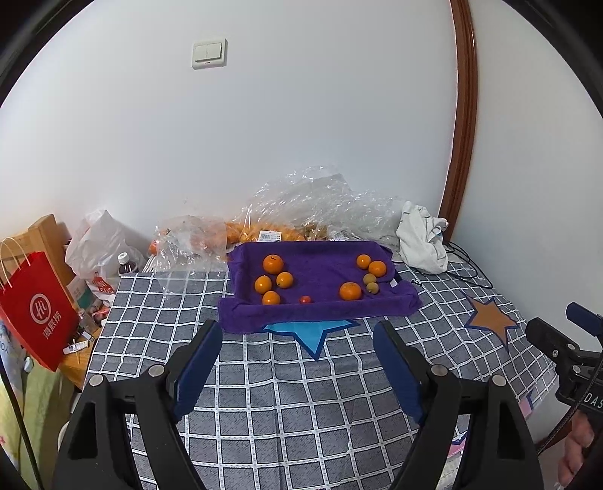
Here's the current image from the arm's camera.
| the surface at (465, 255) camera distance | 64 centimetres |
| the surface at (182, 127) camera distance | 48 centimetres |
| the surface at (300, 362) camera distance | 32 centimetres |
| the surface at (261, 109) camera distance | 50 centimetres |
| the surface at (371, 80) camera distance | 48 centimetres |
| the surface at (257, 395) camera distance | 27 centimetres |
